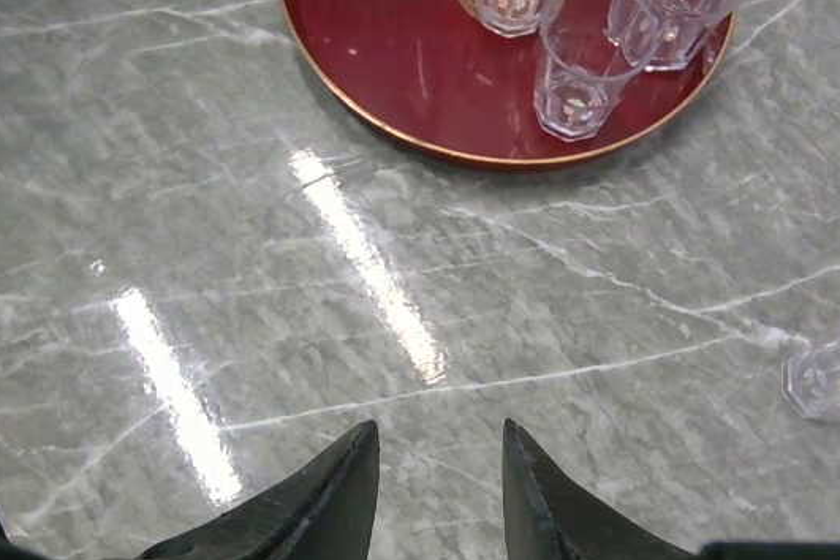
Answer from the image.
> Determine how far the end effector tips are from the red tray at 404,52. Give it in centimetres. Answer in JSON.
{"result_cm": 34.1}
